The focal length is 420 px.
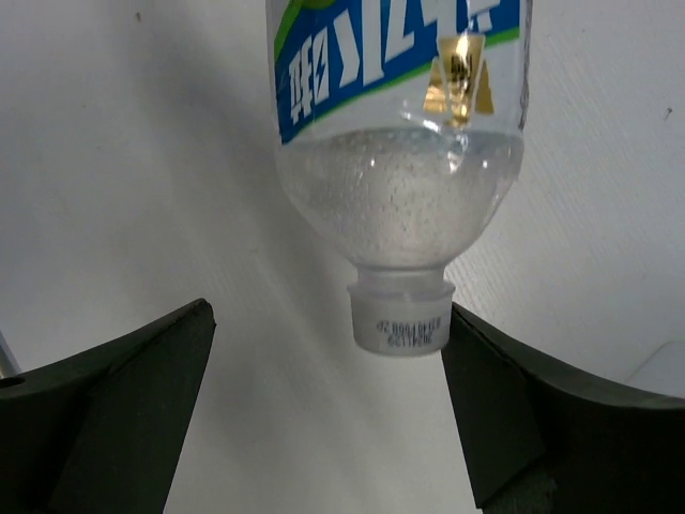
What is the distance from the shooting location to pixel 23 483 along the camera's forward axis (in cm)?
6.5

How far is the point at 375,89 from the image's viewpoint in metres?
0.084

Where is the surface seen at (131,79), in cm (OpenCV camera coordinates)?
(-16.2, -14.0, 31.7)

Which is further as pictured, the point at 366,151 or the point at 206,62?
the point at 206,62

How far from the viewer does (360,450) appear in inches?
12.46

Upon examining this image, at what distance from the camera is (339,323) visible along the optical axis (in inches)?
12.44

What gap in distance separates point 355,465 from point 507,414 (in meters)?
0.259

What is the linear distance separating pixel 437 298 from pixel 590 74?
0.997 feet

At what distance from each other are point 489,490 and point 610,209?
0.286m

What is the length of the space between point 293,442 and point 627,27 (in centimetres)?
40.2

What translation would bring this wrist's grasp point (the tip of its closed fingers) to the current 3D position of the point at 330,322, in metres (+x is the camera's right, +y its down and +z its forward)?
(-0.003, 0.028, 0.167)

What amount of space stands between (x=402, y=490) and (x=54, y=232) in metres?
0.332

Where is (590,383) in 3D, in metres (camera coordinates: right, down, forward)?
(0.047, 0.023, 0.078)

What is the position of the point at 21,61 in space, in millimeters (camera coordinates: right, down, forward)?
(-246, -155, 318)

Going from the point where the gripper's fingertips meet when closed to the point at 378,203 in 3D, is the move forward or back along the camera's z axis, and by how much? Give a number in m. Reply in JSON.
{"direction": "back", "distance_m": 0.057}

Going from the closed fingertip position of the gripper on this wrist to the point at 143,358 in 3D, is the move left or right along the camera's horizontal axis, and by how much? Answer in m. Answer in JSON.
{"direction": "left", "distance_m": 0.041}

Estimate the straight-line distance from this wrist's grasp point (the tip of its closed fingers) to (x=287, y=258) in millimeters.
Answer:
172

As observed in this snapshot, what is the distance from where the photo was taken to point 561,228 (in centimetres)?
31.4

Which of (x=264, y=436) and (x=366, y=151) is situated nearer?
(x=366, y=151)

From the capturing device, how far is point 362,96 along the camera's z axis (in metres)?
0.085

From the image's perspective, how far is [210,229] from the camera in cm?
31.7

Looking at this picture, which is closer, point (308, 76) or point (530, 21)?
point (308, 76)

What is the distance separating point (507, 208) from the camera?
0.314 metres

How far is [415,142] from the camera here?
86 mm

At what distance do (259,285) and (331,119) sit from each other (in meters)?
0.240
